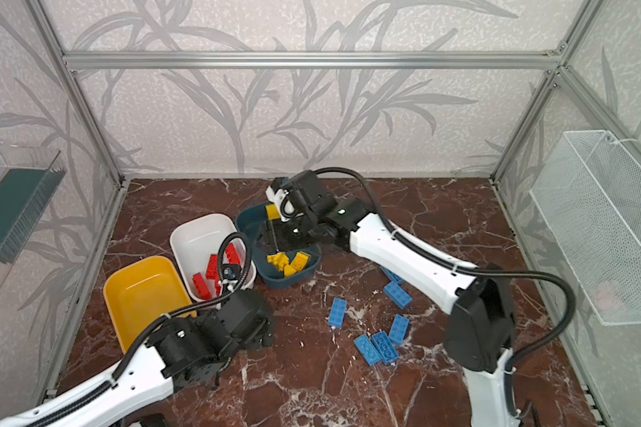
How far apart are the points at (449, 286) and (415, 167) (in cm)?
80.0
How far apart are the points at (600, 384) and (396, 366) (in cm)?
45.0
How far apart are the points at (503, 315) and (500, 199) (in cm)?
80.8
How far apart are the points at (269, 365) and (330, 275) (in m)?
0.268
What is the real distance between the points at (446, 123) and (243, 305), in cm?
86.0
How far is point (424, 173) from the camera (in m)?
1.275
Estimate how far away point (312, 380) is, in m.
0.853
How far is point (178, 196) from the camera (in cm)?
119.0
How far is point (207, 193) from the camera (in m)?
1.200
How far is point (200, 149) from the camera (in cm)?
119.6
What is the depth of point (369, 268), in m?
1.029
